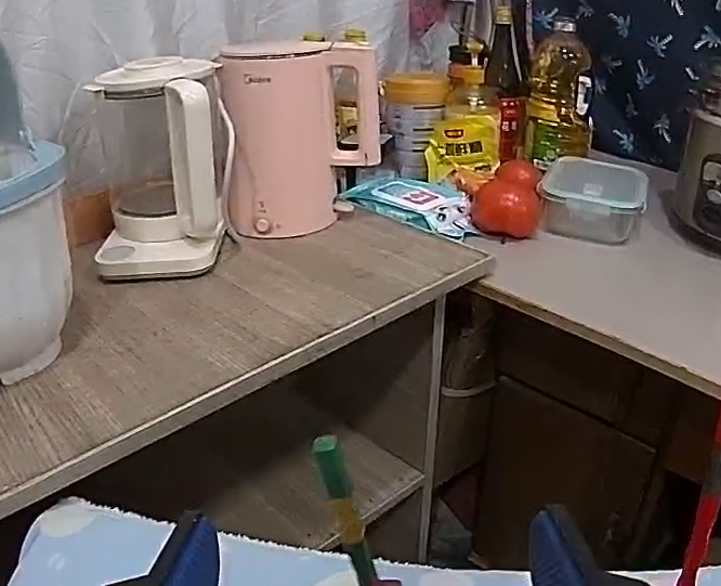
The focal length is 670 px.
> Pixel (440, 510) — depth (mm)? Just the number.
1179
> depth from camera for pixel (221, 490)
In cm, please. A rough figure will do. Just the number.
90
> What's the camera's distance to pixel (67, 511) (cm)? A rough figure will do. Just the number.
45
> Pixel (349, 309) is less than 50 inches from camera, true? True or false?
true
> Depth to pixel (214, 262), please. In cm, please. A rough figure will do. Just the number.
75
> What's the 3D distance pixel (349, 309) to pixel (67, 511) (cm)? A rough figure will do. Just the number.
33
